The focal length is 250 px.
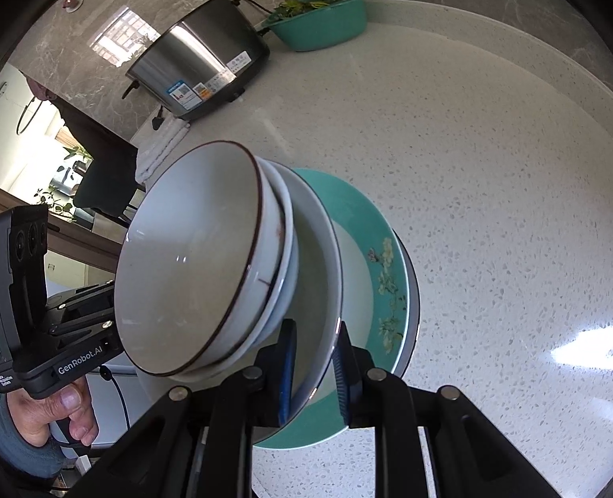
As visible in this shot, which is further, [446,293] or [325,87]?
[325,87]

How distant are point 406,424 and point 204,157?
0.151 m

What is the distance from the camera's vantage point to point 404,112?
0.215m

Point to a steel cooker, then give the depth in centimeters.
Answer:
(198, 77), 29.2 centimeters

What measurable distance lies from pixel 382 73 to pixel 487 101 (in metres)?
0.138

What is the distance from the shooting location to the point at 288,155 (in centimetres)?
25.0

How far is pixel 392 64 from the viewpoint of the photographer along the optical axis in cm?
24.8

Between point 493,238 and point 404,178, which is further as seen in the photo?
point 404,178

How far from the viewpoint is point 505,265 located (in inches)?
5.33

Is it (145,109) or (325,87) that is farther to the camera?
(145,109)

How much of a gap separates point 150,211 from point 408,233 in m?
0.183

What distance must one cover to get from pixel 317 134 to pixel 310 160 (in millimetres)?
37

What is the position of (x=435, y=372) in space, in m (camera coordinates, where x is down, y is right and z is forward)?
(0.081, 0.086, 0.130)

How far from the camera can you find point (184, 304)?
136 mm

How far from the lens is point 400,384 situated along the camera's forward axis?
67 mm

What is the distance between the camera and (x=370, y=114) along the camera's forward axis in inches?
8.99

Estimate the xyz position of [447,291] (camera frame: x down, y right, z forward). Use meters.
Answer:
(0.029, 0.098, 0.147)

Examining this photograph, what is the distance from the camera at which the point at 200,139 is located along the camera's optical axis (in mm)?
355

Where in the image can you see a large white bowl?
(314, 267)
